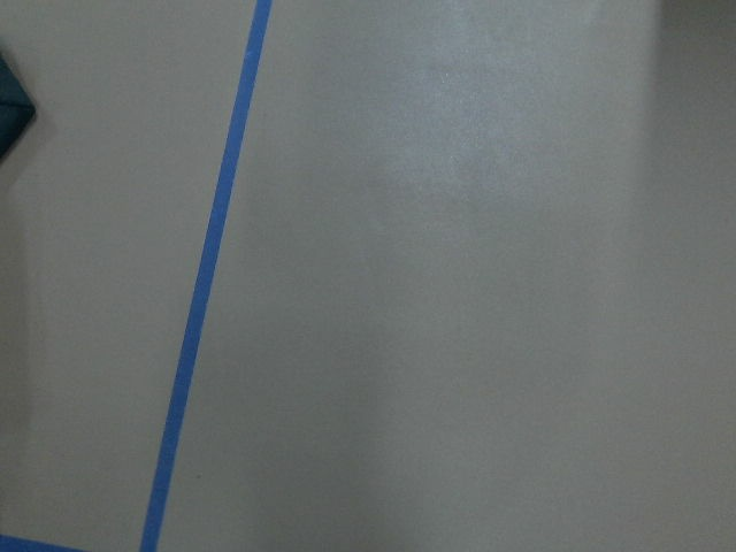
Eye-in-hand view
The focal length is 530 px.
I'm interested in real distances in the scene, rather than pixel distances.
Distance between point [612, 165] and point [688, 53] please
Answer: 8.9 centimeters
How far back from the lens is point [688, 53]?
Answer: 33.1 centimeters
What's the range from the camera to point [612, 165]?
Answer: 32.4 centimeters
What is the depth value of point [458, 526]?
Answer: 30.0 centimeters
